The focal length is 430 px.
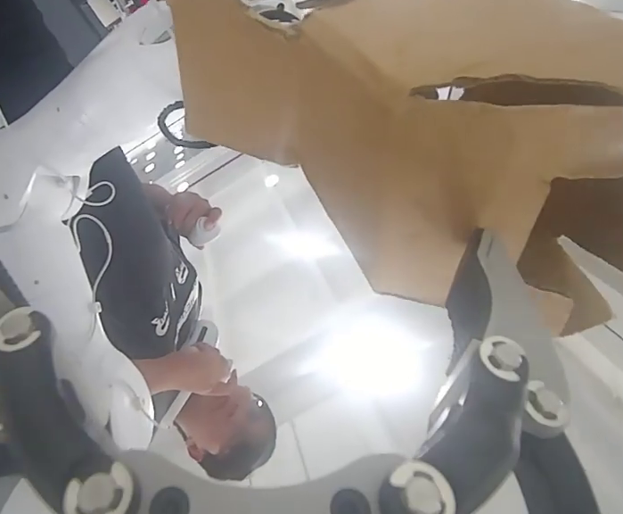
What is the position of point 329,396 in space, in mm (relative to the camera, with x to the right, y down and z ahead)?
(233, 1892, 6069)

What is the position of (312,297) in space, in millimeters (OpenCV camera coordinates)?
(7, 583, 6369)

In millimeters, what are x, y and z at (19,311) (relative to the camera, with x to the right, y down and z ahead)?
(-58, 11, 79)

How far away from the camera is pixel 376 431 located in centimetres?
550.2

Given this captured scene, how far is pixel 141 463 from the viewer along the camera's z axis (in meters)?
0.07

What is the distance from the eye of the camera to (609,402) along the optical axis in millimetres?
4911

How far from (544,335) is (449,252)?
46 millimetres

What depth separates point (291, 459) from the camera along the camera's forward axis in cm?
585.1

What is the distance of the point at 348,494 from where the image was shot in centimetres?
6.6

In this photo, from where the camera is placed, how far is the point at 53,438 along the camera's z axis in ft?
0.21

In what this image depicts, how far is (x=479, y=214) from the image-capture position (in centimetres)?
12.7

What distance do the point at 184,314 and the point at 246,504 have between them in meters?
0.94

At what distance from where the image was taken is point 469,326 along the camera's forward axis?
0.10 meters

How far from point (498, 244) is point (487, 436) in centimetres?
5.9

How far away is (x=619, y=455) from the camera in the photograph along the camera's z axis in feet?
15.37

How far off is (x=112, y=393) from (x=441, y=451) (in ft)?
1.51
